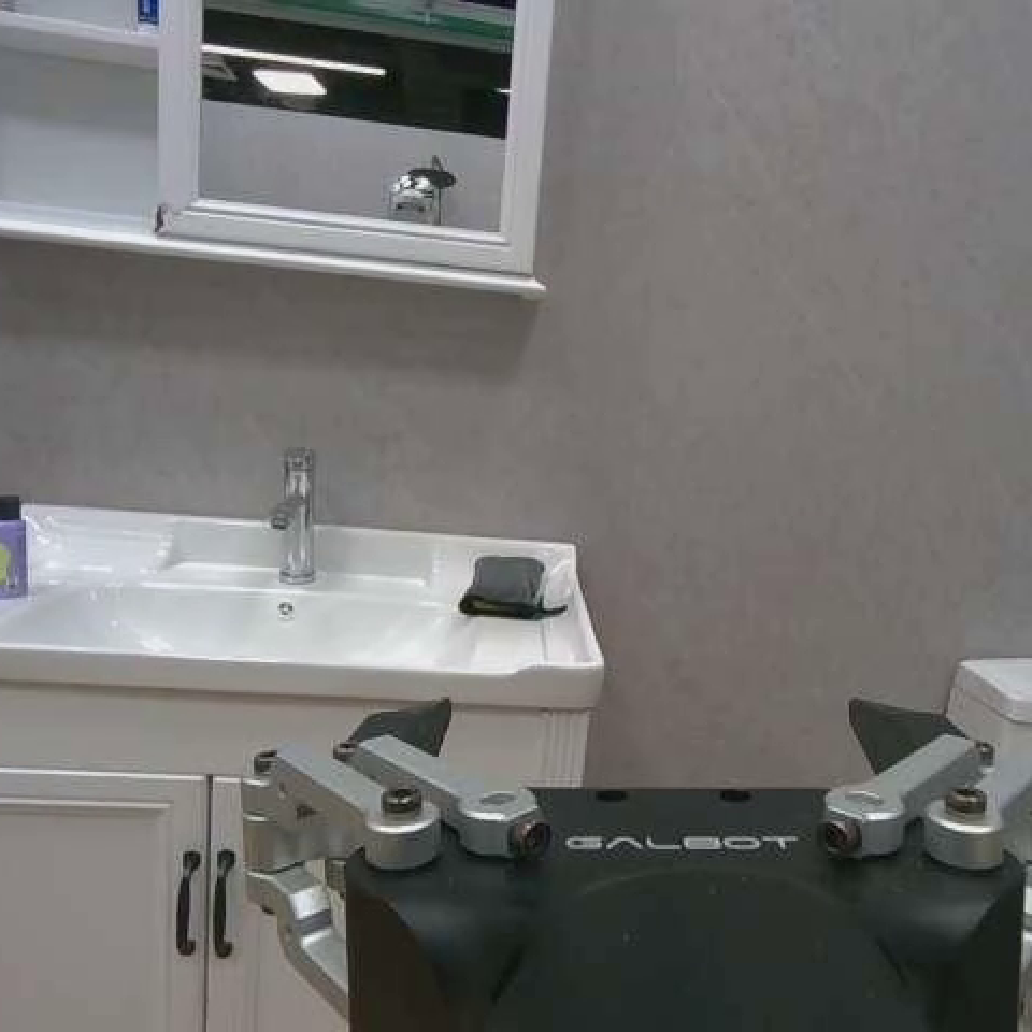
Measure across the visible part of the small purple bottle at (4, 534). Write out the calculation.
Actual span: about 12.3 cm
Opposite edges: (4, 497), (4, 598)
Span in the image = 598 - 497 = 101 px
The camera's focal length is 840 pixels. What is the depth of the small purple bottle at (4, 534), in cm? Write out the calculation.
Distance = focal length * actual span / span in the image = 840 * 12.3 / 101 = 102.3 cm
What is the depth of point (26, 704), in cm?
83.3
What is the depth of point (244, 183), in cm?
111.9
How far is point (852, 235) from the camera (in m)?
1.327
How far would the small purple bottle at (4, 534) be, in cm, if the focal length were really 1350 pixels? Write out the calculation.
Distance = focal length * actual span / span in the image = 1350 * 12.3 / 101 = 164.4 cm
